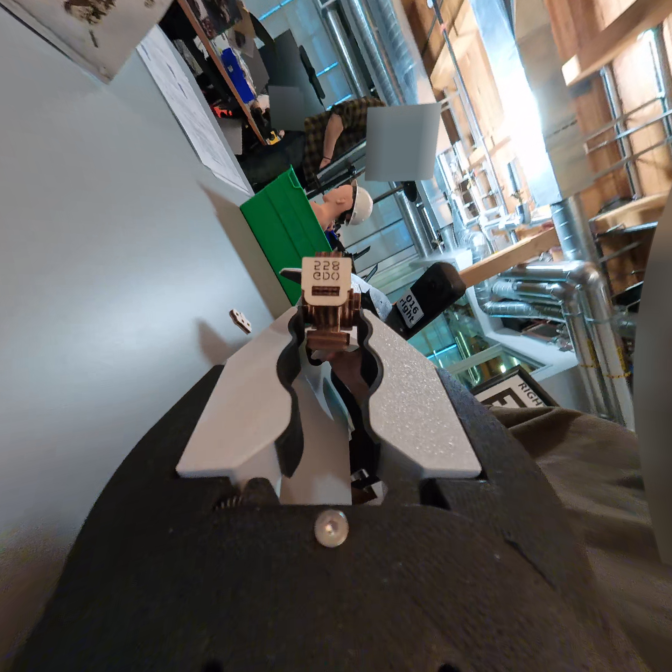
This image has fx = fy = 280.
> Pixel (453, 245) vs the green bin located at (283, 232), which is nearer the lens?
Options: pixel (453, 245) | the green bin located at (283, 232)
the green bin located at (283, 232)
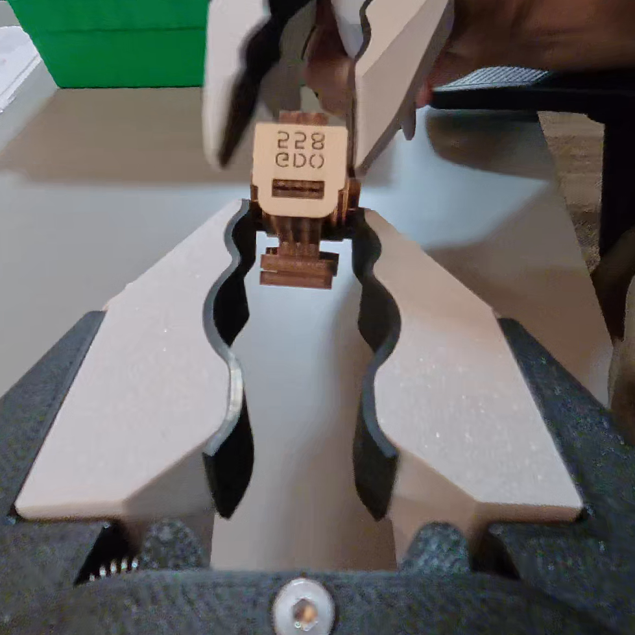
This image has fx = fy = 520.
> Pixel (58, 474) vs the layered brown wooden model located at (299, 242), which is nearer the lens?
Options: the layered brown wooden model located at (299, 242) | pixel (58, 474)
pixel (58, 474)
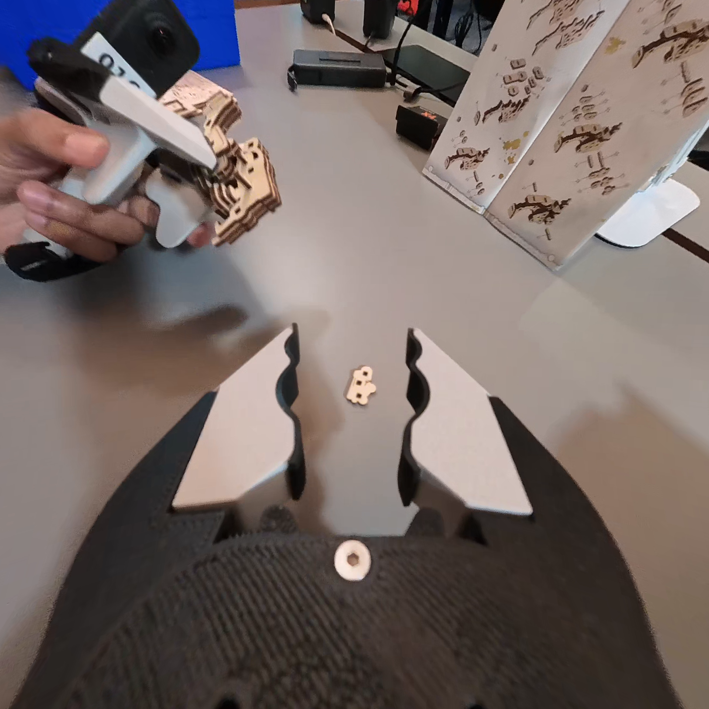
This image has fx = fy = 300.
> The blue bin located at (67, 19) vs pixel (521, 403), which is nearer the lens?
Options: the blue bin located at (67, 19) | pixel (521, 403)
pixel (521, 403)
